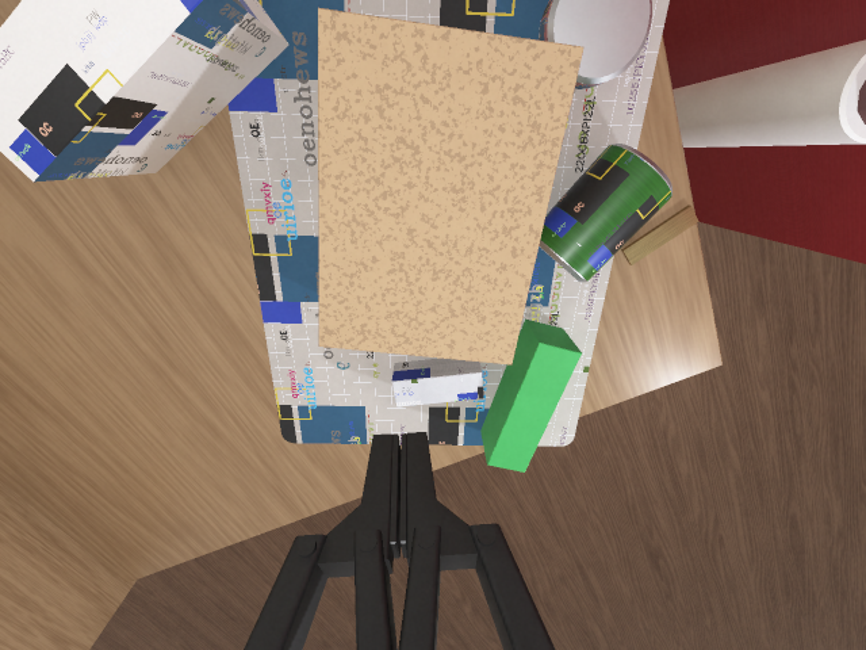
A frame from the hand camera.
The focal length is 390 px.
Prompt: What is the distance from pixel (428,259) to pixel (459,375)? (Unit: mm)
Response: around 165 mm

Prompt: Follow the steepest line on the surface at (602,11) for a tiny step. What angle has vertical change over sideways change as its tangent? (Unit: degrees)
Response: around 0 degrees

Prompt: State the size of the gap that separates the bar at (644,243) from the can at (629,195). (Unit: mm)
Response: around 34 mm

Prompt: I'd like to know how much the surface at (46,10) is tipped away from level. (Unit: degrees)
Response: around 0 degrees

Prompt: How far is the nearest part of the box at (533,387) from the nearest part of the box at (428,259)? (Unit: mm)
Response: around 35 mm

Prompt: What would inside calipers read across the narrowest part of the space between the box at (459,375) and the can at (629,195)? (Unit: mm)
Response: around 140 mm

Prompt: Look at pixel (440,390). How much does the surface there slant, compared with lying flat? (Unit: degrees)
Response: around 0 degrees

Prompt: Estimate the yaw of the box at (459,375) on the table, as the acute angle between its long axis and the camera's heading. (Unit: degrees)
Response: around 86 degrees

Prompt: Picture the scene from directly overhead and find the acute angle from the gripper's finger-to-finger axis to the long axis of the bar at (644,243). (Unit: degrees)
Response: around 35 degrees

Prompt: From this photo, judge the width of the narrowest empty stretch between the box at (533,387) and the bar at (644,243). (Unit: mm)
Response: around 100 mm

